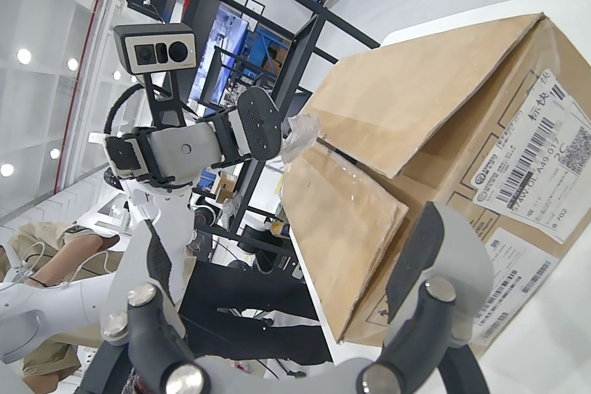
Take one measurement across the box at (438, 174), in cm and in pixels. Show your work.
Actual size ≈ 24.2 cm
Endpoints: (325, 312), (558, 28)
Size in the image = sqrt((558 - 325)^2 + (312 - 28)^2) = 367 px
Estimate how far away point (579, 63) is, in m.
0.142
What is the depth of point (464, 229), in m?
0.084
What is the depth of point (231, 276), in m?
0.947
